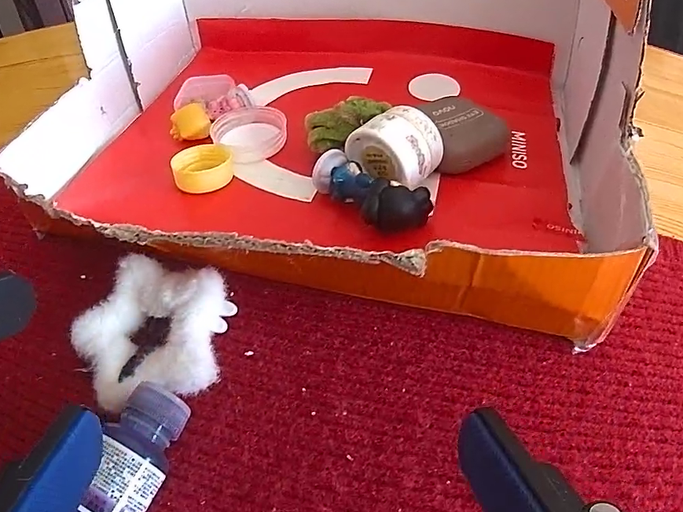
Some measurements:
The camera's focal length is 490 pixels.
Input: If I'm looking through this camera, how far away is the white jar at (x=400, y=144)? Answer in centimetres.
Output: 18.9 centimetres.
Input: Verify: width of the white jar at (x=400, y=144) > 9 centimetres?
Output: No.
